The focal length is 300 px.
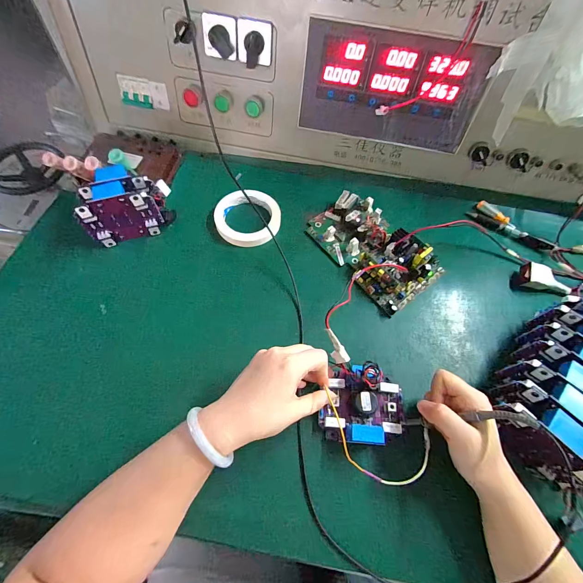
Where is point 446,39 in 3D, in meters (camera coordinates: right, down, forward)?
(0.200, -0.325, 0.393)

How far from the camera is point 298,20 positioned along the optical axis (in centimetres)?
40.2

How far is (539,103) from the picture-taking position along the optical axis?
1.374 feet

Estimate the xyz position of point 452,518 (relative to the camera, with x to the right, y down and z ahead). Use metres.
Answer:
(0.175, 0.245, 0.329)

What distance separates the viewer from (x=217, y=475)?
341 mm

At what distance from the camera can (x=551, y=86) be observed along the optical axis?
0.393 meters

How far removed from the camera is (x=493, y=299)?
0.459m

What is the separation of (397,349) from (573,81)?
392 millimetres

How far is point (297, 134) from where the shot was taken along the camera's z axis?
19.93 inches

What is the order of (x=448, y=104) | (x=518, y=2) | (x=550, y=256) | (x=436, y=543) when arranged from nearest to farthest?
(x=436, y=543)
(x=518, y=2)
(x=448, y=104)
(x=550, y=256)

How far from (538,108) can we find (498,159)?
7.5cm

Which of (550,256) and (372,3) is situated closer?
(372,3)

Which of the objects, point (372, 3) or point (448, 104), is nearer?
point (372, 3)

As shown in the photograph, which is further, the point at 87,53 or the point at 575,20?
the point at 87,53

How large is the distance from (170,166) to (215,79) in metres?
0.153

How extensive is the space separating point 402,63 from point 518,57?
0.143 meters

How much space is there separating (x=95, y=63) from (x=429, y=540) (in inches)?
31.35

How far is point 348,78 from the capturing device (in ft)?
1.451

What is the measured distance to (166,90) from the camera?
0.498m

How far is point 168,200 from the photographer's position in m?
0.511

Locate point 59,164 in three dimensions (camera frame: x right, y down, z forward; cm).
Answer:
(-32.3, -17.7, 42.5)

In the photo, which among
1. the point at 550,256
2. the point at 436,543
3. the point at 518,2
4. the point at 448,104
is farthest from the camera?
the point at 550,256

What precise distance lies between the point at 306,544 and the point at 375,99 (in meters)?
0.579
